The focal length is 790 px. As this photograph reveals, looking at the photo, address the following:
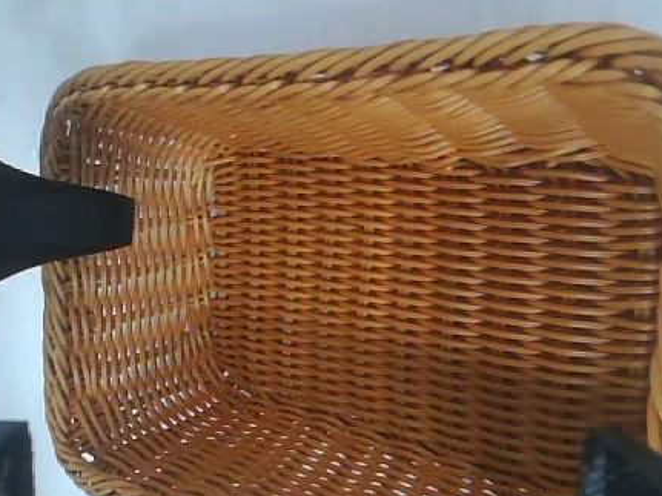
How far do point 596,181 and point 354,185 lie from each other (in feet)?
0.338

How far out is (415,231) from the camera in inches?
12.83

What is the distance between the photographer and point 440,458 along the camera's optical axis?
322mm

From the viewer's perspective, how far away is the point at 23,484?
0.114 m

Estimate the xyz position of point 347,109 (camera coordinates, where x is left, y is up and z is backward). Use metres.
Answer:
(-0.006, 0.047, -0.268)

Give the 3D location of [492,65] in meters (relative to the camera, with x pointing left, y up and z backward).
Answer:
(-0.043, 0.049, -0.214)

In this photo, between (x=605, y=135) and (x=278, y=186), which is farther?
(x=278, y=186)

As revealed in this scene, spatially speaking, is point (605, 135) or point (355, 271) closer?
point (605, 135)

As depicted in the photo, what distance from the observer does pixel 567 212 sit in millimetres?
288

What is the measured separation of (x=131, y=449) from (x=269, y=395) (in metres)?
0.069

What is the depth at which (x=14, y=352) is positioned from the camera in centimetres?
52.1

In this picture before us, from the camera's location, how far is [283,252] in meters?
0.368

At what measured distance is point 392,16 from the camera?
333mm

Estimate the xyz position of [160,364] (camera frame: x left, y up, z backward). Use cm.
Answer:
(8.5, -5.8, -38.7)

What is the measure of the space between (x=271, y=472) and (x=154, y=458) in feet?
0.189

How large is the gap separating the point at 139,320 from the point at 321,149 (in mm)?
124

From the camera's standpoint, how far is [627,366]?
276 millimetres

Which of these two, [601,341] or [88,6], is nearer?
[601,341]

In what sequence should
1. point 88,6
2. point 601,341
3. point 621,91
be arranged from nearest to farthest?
point 621,91 < point 601,341 < point 88,6

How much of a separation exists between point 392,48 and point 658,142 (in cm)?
7.8

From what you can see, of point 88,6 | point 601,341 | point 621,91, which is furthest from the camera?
point 88,6

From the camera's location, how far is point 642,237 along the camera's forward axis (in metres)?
0.272

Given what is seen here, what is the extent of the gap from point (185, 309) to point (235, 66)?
0.155 m
